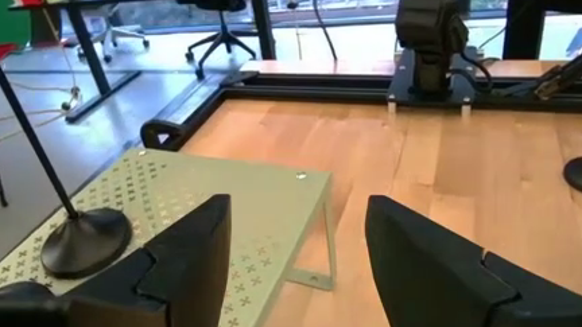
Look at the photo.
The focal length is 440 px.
In this image, the depth of the surface at (253,267) is roughly 30 cm.
The actual distance between the surface at (11,207) and the surface at (253,267) is close to 228 cm.
In this image, the depth of the surface at (373,96) is roughly 72 cm.
Measured in 3D, the distance from the surface at (299,210) to the surface at (373,96) is 43 cm.
The distance of the surface at (70,191) from the surface at (244,253) is about 215 cm.
Comparing how far the surface at (468,296) and the surface at (11,207) are from the camera, the farther is the surface at (11,207).
The distance from the camera to the surface at (70,191) comes out to 216 cm.
